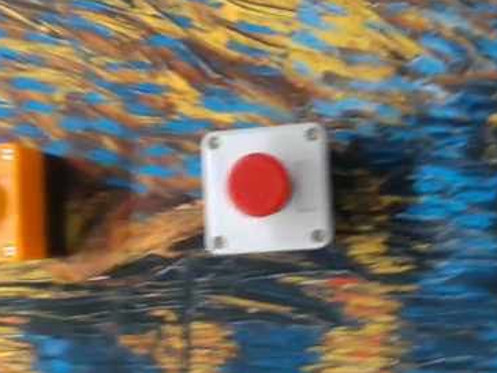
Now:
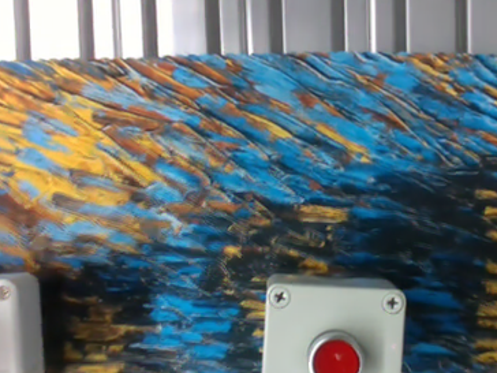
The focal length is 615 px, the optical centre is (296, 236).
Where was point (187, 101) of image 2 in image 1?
out of view
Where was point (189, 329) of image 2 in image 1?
[453, 199]
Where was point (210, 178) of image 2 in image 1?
[476, 47]
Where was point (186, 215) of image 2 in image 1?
[450, 85]
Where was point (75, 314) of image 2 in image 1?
[343, 187]
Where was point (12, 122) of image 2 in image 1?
[287, 6]
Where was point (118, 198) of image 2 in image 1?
[384, 73]
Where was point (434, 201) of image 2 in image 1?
out of view
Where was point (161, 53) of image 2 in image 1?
out of view
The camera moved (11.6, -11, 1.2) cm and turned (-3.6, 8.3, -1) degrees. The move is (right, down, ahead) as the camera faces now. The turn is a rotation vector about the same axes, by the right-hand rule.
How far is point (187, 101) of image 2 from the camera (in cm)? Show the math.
Same point in image 1: out of view, so can't triangulate
Depth ≈ 39.5 cm
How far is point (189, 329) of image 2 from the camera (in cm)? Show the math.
Same point in image 1: (453, 199)
Lens distortion: small
With the camera's turn undone = (453, 199) rotated by (3.6, -8.3, 1) degrees = (362, 163)
Parallax in x = 362 - 189 = 173 px
Pixels from centre = 362 - 296 = 66 px
Depth = (focal length × move right - pixels from centre × move ahead) / parallax = (615 × 11.6 - 66 × 1.2) / 173 = (7134 - 79.2) / 173 = 7054.8 / 173 = 40.8 cm
